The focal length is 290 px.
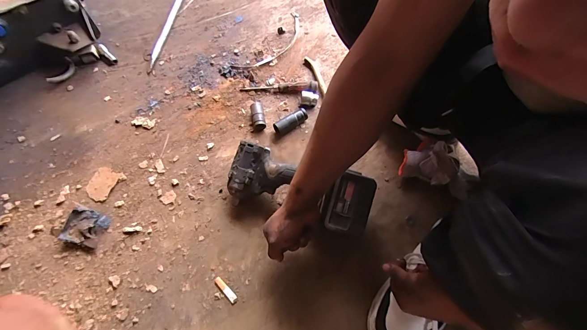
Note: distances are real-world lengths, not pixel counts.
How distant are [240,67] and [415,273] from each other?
1.998 feet

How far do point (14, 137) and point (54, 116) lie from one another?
0.287 ft

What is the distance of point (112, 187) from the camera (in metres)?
0.591

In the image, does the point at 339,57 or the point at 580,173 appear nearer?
the point at 580,173

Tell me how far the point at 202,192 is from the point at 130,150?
0.195m

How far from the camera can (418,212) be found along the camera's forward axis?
1.908ft

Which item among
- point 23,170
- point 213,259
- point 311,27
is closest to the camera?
point 213,259

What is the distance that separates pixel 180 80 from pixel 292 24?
0.345 metres

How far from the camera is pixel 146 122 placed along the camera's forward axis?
26.29 inches

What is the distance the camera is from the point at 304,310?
50.5cm

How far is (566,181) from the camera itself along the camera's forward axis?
148mm

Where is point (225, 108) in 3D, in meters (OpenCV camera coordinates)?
(-0.162, -0.134, 0.691)

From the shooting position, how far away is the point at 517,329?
0.502 ft

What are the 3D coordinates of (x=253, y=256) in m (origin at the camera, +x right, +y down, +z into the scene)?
(-0.074, 0.172, 0.543)

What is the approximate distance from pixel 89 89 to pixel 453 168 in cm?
85.3

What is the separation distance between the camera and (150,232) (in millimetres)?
555

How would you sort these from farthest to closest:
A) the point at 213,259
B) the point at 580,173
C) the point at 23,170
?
the point at 23,170, the point at 213,259, the point at 580,173

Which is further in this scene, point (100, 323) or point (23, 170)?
point (23, 170)

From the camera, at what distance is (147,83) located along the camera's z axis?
724 mm

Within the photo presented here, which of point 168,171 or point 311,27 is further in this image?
point 311,27

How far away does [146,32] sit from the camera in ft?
2.616

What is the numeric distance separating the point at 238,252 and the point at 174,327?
156 millimetres

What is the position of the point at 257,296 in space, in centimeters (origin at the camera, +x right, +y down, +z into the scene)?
(-6.4, 23.2, 51.1)
